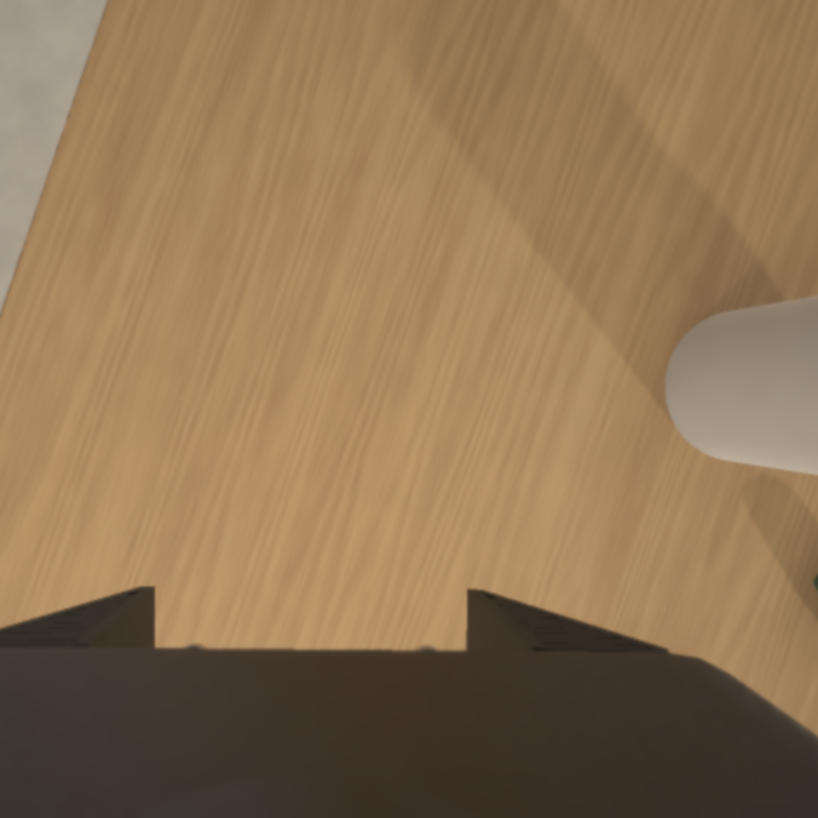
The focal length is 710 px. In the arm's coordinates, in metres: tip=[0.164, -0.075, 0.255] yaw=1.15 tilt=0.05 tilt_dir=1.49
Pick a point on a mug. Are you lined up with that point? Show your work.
Mug: pixel (776, 385)
Where the gripper would land: (295, 492)
Offset right in the picture ~ 0.189 m
Offset up in the picture ~ 0.055 m
Picture right, in the arm's axes = (cos(yaw), sin(yaw)) = (cos(1.15), sin(1.15)) = (0.408, 0.913)
Picture up, in the arm's axes = (-sin(yaw), cos(yaw)) = (-0.913, 0.408)
Move = offset right * picture right + offset up * picture up = 0.189 * (0.408, 0.913) + 0.055 * (-0.913, 0.408) = (0.027, 0.195) m
Target = tip + move = (0.164, -0.075) + (0.027, 0.195) = (0.191, 0.120) m
Length of the move = sqrt(0.027**2 + 0.195**2) = 0.197 m
Lined up (within 0.02 m)? 0.197 >= 0.02, so no
